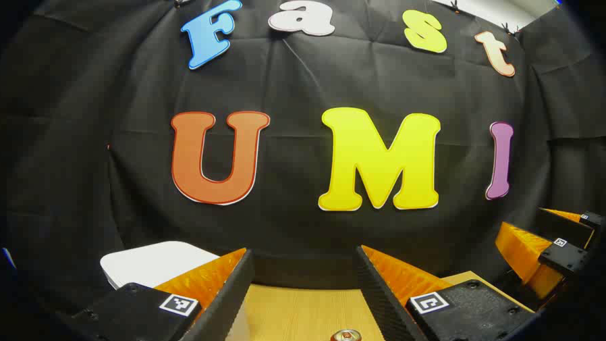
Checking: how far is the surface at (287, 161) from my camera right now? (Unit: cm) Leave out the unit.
56.0

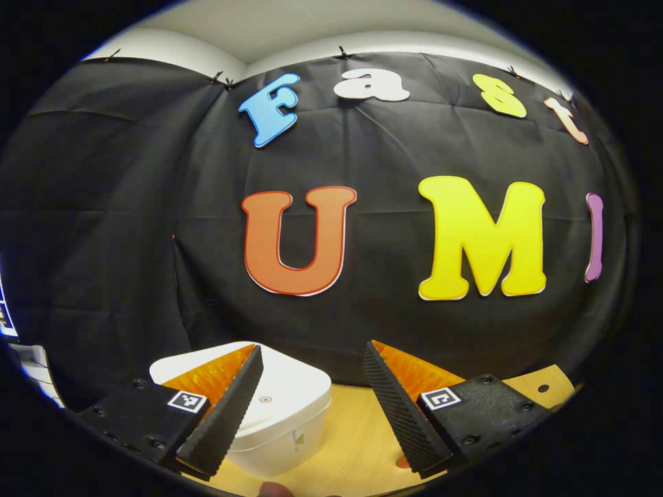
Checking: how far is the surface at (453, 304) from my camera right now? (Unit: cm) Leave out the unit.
41.8

